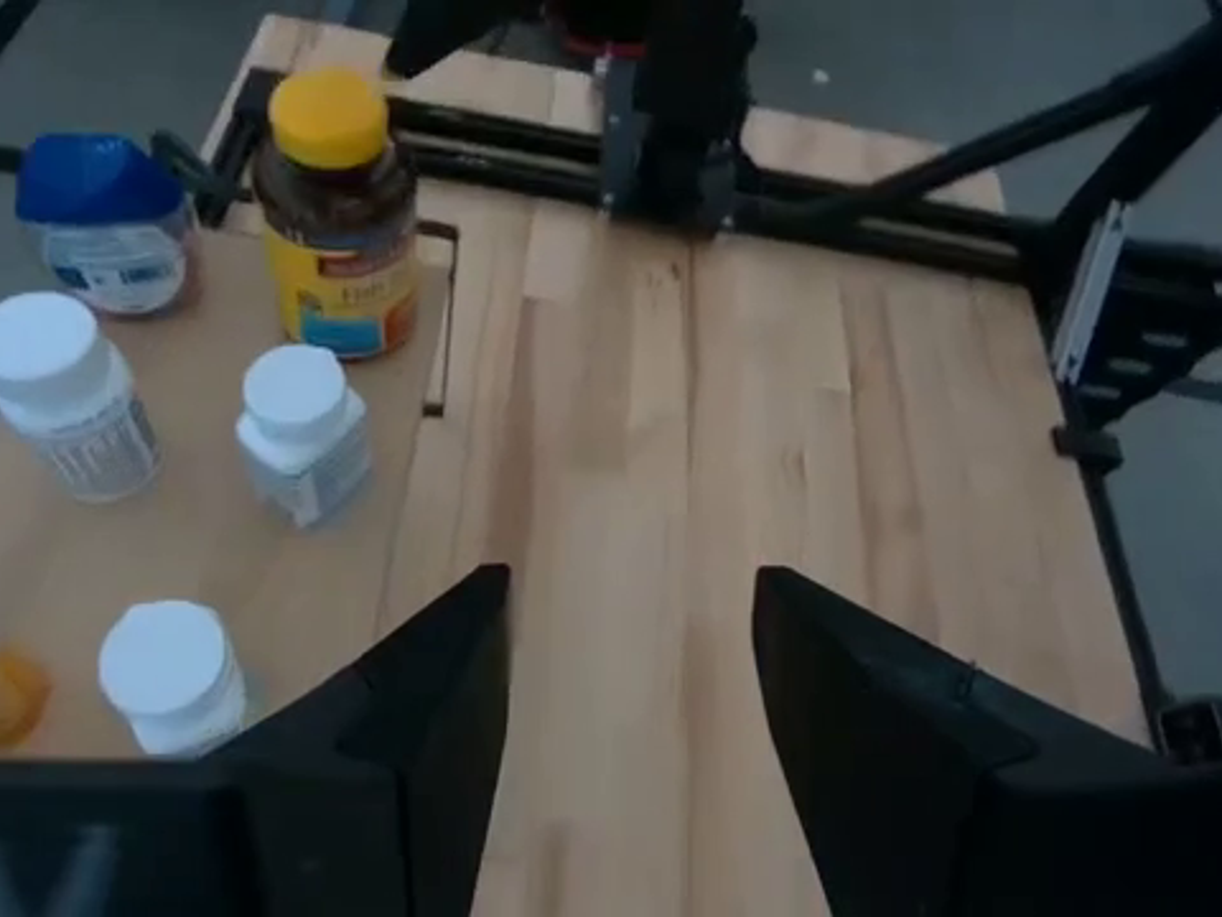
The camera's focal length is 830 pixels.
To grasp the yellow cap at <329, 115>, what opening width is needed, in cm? 4.6 cm.
